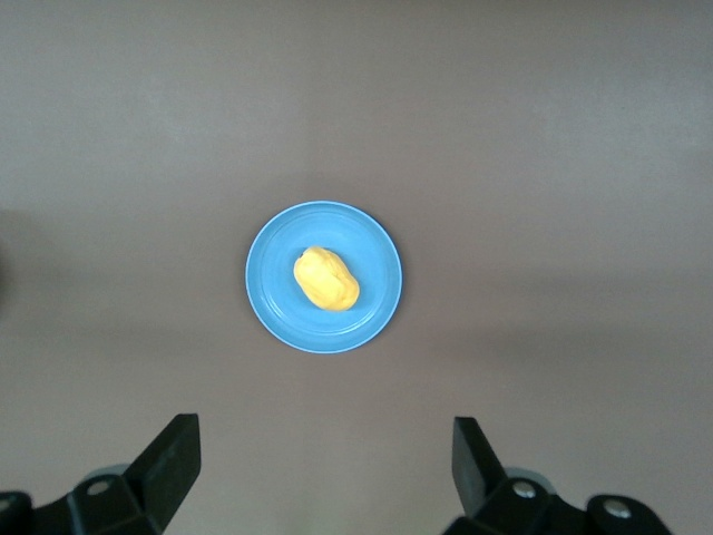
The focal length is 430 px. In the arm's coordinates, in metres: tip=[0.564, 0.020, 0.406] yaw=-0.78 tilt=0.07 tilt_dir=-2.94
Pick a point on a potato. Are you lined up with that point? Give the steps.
Potato: pixel (326, 280)
Where the gripper would land: (360, 261)
Error right in the picture ≈ -0.038 m
Error up in the picture ≈ -0.015 m
Picture right, in the arm's axes = (cos(yaw), sin(yaw)) = (cos(-0.78), sin(-0.78)) = (0.711, -0.703)
Picture up, in the arm's axes = (-sin(yaw), cos(yaw)) = (0.703, 0.711)
Move = error right · picture right + error up · picture up = -0.038 · (0.711, -0.703) + (-0.015) · (0.703, 0.711) = (-0.038, 0.016) m
Target = tip + move = (0.564, 0.020) + (-0.038, 0.016) = (0.526, 0.036) m
Length of the move = √((-0.038)² + 0.016²) = 0.041 m
Lined up (within 0.02 m)? 0.041 ≥ 0.02, so no
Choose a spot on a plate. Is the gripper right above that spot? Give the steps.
Plate: pixel (267, 292)
Where the gripper would land: (360, 261)
Error right in the picture ≈ -0.122 m
Error up in the picture ≈ -0.042 m
Picture right, in the arm's axes = (cos(yaw), sin(yaw)) = (cos(-0.78), sin(-0.78)) = (0.711, -0.703)
Picture up, in the arm's axes = (-sin(yaw), cos(yaw)) = (0.703, 0.711)
Move = error right · picture right + error up · picture up = -0.122 · (0.711, -0.703) + (-0.042) · (0.703, 0.711) = (-0.116, 0.056) m
Target = tip + move = (0.564, 0.020) + (-0.116, 0.056) = (0.448, 0.076) m
Length of the move = √((-0.116)² + 0.056²) = 0.129 m
Lined up (within 0.02 m)? 0.129 ≥ 0.02, so no
